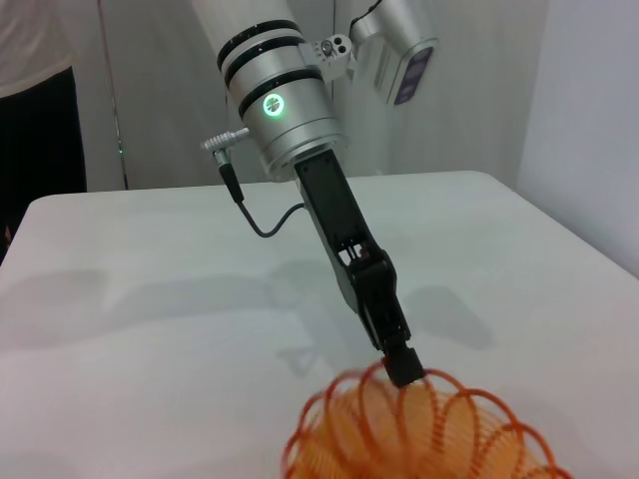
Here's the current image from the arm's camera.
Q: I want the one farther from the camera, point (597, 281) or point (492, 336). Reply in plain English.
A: Of point (597, 281) and point (492, 336), the camera is farther from point (597, 281).
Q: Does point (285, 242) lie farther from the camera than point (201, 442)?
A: Yep.
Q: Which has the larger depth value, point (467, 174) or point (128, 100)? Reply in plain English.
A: Comparing point (467, 174) with point (128, 100), the object at greater depth is point (128, 100).
